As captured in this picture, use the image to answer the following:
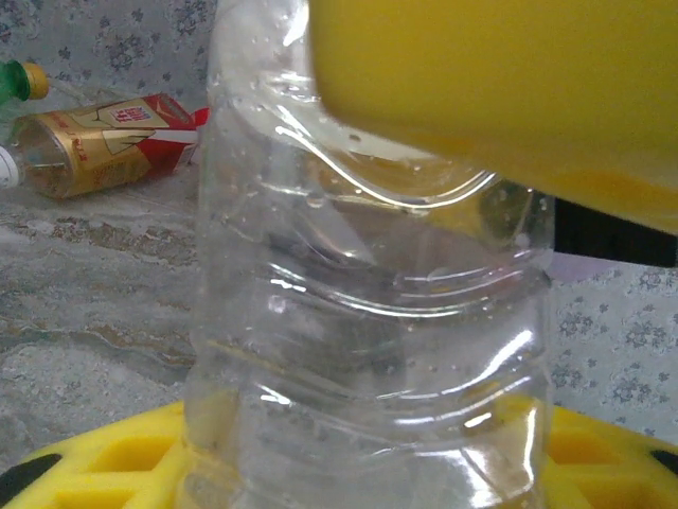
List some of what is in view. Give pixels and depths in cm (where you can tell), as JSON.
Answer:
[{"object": "clear bottle", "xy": [371, 318]}, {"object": "gold bottle", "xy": [95, 143], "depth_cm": 32.4}]

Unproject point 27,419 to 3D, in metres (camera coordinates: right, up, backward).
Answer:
(-0.187, -0.097, -0.242)

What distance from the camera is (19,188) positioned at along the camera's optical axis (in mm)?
329

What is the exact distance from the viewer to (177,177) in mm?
447

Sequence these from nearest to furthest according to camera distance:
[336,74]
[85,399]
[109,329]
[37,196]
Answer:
1. [336,74]
2. [85,399]
3. [109,329]
4. [37,196]

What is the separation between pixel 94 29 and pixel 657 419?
86.3 centimetres

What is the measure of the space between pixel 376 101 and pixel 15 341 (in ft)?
1.045

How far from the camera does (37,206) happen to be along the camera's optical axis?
329 millimetres

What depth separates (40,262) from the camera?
0.994ft

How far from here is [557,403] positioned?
0.660 meters

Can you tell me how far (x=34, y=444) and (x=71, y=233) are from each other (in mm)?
164

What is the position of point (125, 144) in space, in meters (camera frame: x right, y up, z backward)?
(-0.184, 0.093, -0.347)

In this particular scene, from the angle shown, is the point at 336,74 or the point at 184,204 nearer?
the point at 336,74

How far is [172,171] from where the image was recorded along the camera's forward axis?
1.418 ft

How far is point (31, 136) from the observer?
305 millimetres

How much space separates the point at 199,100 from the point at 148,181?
0.742ft

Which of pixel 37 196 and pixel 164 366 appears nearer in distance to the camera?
pixel 164 366

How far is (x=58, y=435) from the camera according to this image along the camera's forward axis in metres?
0.246
